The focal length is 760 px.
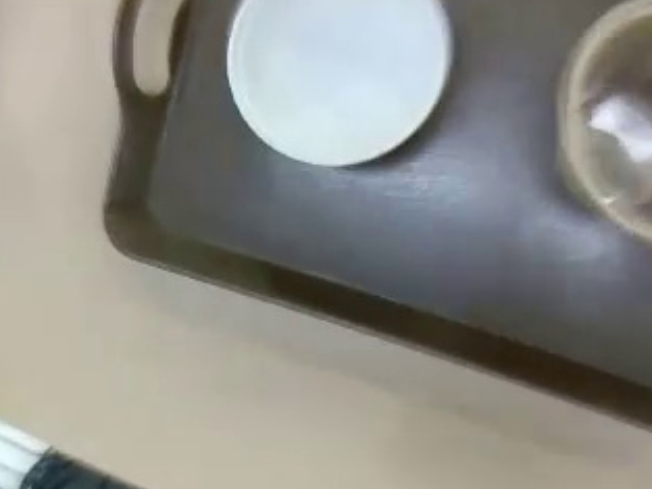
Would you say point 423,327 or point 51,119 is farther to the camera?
point 51,119

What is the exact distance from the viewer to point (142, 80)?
452 mm

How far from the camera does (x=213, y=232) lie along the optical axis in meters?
0.46

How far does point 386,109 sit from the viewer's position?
40.6 centimetres

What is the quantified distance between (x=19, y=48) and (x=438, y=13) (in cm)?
29.1

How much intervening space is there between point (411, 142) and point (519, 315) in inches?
4.47

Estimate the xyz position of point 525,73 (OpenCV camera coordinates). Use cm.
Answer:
(11.3, -9.7, 41.1)

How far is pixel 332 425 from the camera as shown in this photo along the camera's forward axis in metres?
0.45

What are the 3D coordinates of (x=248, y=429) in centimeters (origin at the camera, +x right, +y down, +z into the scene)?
(-4.7, 11.6, 46.1)

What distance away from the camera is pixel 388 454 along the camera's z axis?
44.2cm

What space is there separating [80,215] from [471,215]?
0.25 m

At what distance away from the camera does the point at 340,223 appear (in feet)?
1.44

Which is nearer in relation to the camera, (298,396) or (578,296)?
(578,296)

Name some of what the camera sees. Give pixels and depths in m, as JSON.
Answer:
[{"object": "white bowl", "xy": [336, 55], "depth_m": 0.414}]

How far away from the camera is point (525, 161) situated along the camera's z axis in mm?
413

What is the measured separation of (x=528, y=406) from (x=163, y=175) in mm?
260

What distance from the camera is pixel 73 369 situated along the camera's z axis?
48.8 cm

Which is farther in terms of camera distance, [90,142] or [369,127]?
[90,142]
